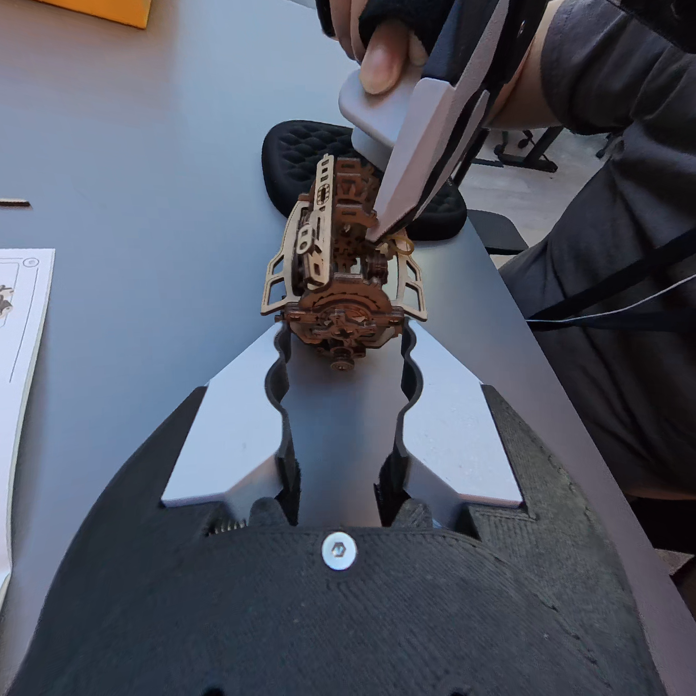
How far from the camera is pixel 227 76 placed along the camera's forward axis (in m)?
0.293

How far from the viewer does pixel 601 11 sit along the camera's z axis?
245 millimetres

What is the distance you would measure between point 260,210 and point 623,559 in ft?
1.064

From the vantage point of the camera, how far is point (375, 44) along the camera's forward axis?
0.413ft

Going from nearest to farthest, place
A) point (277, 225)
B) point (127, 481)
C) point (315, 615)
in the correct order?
point (315, 615) → point (127, 481) → point (277, 225)

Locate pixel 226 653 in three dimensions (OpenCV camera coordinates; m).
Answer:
(-0.017, 0.042, 0.040)

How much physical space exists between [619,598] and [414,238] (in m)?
0.247

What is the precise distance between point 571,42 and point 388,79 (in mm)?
272

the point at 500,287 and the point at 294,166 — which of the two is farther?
the point at 500,287

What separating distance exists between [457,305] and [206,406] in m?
0.202

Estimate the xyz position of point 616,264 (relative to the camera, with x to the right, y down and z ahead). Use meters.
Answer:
(0.233, -0.073, 0.254)

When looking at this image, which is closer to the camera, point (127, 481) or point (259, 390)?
point (127, 481)

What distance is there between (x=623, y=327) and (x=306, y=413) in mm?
260

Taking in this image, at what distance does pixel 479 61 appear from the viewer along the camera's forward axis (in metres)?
0.120

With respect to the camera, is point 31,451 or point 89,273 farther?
point 89,273

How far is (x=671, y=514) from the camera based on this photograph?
0.395m

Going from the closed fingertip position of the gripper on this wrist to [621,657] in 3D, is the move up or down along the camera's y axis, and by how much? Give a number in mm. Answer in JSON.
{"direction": "down", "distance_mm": 59}

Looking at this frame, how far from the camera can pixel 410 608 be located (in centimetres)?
4.4

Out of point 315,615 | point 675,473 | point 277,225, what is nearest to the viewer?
point 315,615

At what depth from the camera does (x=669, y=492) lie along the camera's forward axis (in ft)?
0.906

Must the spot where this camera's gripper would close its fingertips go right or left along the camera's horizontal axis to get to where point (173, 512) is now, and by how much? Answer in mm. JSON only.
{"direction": "left", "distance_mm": 35}

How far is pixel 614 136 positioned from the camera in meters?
2.686

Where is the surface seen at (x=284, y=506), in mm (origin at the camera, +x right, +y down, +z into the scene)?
(-29, 73, 135)

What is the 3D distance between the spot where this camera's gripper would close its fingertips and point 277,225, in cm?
11.3

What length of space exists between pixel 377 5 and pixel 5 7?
35.9cm

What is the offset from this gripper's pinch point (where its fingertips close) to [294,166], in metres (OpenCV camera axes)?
(-0.041, -0.126, 0.074)

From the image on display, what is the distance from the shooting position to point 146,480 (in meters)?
0.066
